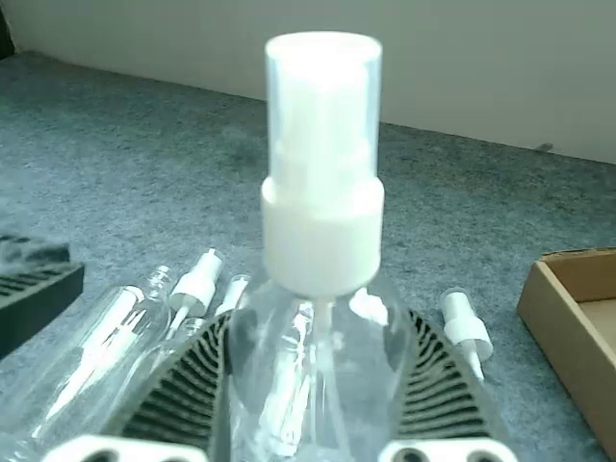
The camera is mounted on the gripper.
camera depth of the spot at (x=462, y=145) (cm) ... 43
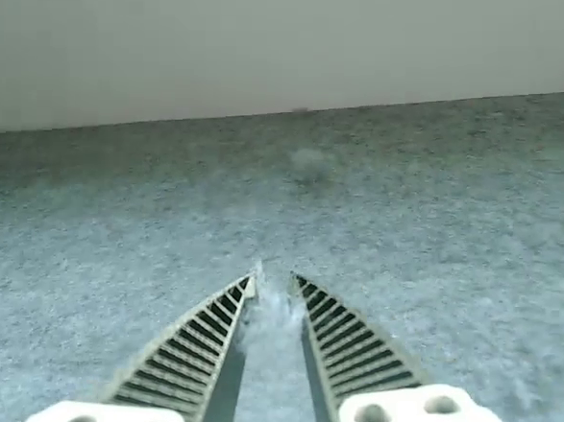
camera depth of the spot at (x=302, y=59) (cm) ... 42
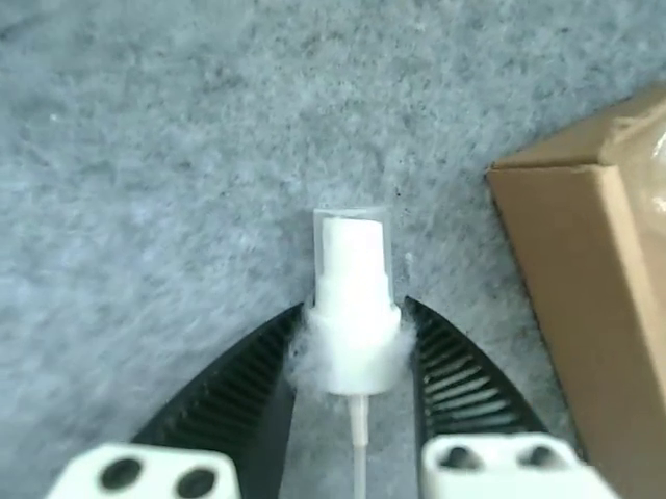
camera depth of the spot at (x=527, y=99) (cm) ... 12
